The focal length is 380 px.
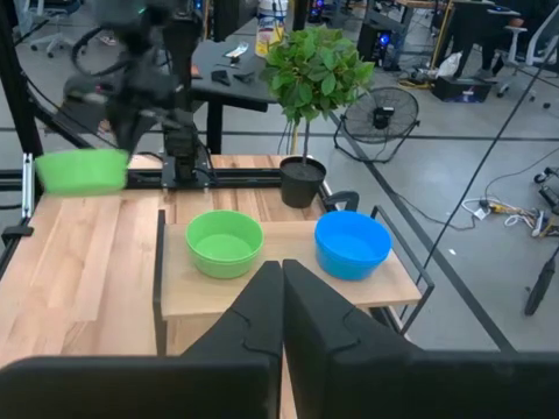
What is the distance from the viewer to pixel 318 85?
0.749 meters

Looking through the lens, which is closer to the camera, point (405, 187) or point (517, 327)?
point (517, 327)

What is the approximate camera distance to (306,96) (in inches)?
29.73

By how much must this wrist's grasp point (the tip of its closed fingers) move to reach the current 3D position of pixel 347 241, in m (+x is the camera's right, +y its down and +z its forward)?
(0.111, 0.034, 0.532)

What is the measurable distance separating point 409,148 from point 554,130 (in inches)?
68.80

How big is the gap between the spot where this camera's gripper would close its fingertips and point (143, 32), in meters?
0.501

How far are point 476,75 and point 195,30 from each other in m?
4.593

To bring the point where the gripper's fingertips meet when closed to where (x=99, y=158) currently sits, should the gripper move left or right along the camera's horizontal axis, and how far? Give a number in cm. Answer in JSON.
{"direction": "left", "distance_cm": 23.2}

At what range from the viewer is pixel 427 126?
144.45 inches

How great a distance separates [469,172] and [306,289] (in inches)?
130.38

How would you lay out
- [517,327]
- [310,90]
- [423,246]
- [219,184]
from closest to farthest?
[310,90] → [219,184] → [517,327] → [423,246]

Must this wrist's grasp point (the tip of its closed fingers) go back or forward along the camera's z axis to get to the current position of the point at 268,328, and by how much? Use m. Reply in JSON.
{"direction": "back", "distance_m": 0.044}

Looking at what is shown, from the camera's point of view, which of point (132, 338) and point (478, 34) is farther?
point (478, 34)

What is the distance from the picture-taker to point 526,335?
1835 mm

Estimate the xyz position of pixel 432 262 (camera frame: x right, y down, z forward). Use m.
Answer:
(0.838, 0.293, 2.158)

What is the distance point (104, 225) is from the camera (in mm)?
827

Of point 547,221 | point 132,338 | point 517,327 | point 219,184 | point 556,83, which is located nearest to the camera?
point 132,338

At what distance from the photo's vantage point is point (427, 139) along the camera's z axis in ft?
11.328

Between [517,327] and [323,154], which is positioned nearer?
[517,327]

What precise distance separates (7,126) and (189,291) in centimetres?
300.1

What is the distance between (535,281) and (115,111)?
7.724 feet

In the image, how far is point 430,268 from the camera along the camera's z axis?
2119 mm

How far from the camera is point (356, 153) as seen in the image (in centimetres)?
305.9

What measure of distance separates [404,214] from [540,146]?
2039 millimetres

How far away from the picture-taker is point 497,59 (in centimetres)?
454.1

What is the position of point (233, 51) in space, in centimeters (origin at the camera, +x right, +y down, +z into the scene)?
(-19.1, -64.6, 153.5)

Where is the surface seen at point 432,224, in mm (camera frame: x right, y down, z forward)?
(944, 91, 2433)
